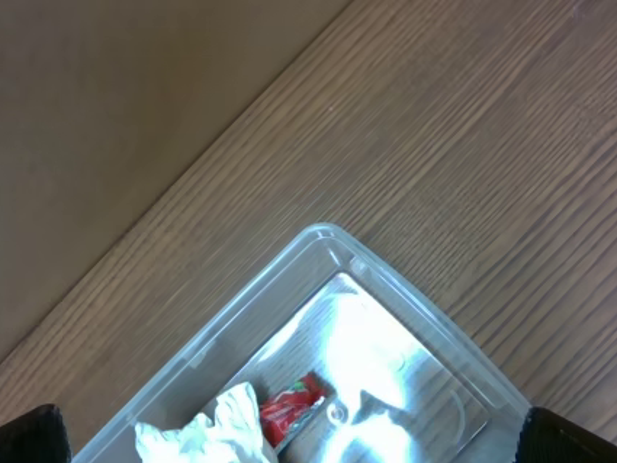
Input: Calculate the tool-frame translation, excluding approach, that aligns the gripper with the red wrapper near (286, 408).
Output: Left 0.4 cm and down 16.6 cm
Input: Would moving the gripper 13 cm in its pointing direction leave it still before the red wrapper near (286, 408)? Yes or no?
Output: Yes
